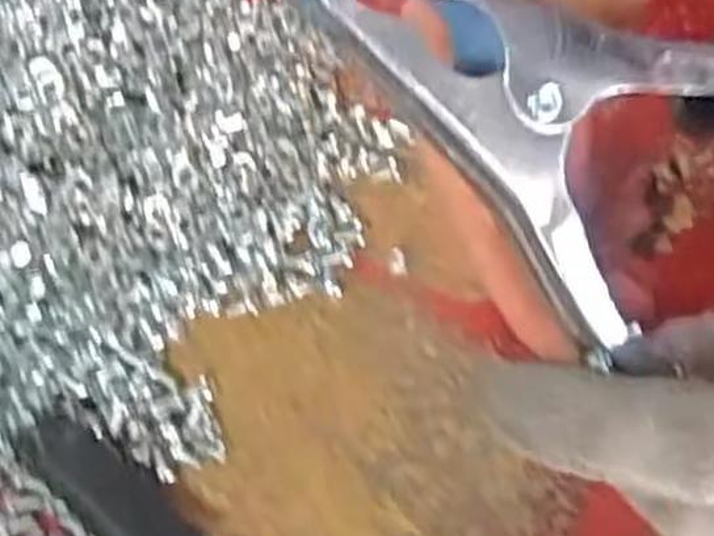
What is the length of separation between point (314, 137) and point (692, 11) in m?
0.137

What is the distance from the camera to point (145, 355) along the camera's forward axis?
32.3cm

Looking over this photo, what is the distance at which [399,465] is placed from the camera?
0.320 m

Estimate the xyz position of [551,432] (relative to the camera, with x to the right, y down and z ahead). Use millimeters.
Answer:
(38, 32, 199)

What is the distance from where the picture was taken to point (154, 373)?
32.3cm

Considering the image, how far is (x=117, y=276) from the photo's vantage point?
0.324 metres

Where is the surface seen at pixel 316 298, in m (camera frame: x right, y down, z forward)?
(-0.012, 0.010, 0.329)

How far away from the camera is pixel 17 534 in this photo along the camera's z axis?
0.319m

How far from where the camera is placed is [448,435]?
321 mm

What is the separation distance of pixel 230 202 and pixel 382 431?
0.087m

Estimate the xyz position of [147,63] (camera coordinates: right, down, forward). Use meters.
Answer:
(-0.068, -0.066, 0.338)

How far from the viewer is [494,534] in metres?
0.316

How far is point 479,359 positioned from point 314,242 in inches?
2.57

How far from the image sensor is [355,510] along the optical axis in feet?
1.051

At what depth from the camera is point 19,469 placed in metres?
0.322

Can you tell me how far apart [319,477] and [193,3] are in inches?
6.35

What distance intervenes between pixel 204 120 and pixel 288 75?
0.104 feet

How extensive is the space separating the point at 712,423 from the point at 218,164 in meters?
0.195
